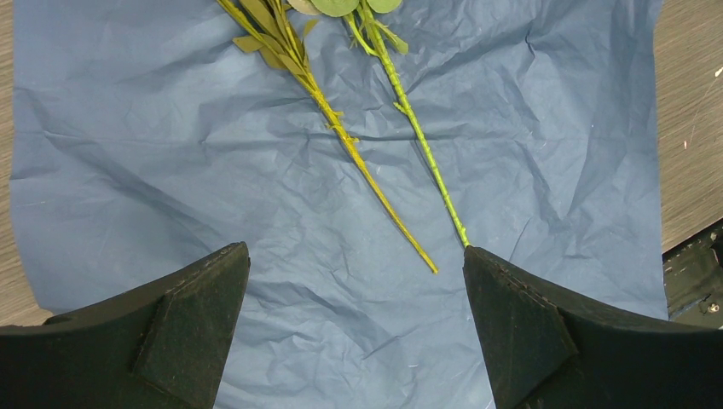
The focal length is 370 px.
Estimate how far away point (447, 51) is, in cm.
30.0
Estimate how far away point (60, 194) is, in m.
0.249
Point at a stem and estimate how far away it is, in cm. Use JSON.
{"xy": [312, 87], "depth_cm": 27.7}
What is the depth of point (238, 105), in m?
0.284
